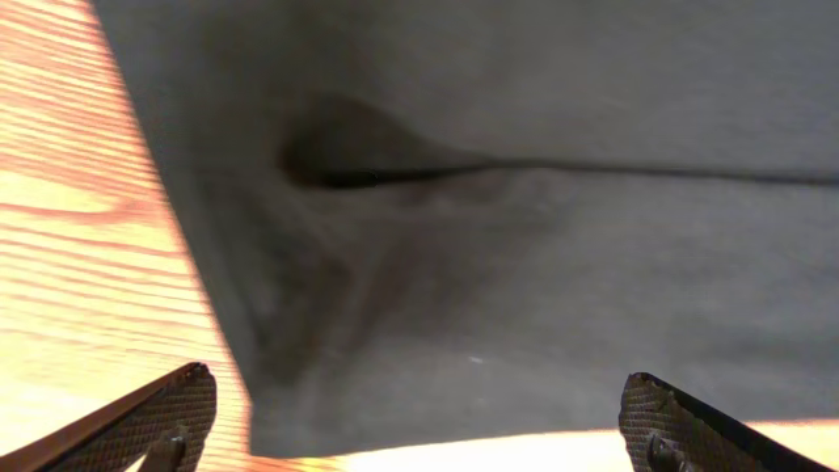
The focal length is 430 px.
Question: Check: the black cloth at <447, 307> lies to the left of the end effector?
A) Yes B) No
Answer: B)

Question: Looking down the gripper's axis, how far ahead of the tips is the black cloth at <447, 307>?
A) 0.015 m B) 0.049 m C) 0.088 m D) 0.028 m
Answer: C)

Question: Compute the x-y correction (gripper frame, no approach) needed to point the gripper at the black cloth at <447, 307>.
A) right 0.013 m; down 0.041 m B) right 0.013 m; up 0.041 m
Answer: A)

